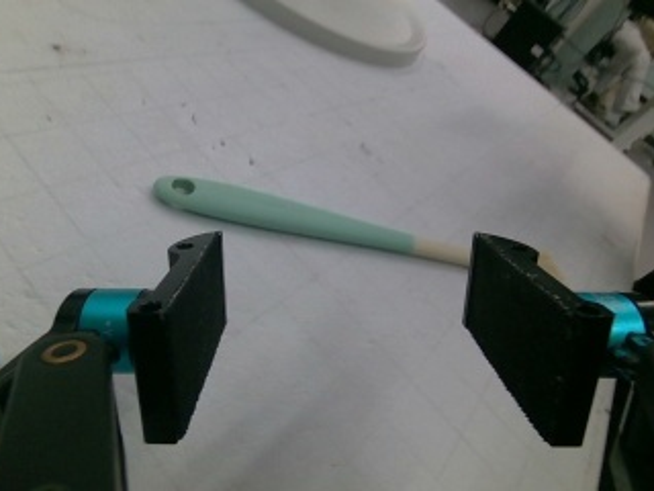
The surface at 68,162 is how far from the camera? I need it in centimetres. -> The surface at 68,162 sits about 14.1 cm away.
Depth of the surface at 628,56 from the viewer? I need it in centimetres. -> It's roughly 309.2 cm from the lens.
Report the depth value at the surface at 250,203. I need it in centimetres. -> Close to 16.0 cm.
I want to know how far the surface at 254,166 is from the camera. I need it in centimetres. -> It's 18.6 cm away.
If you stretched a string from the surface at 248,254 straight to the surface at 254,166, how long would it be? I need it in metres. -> They're about 0.048 m apart.
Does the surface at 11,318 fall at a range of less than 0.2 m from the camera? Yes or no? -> Yes
